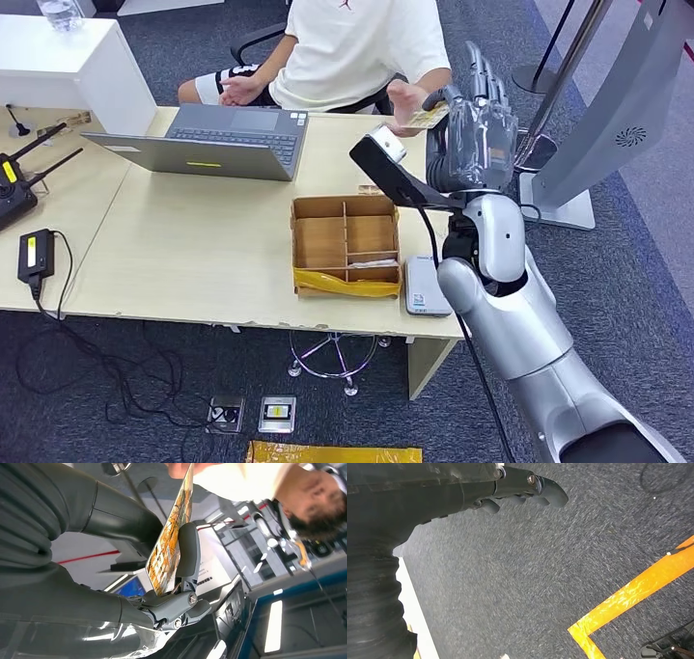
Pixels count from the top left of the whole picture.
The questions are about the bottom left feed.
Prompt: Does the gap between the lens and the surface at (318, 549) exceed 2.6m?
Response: no

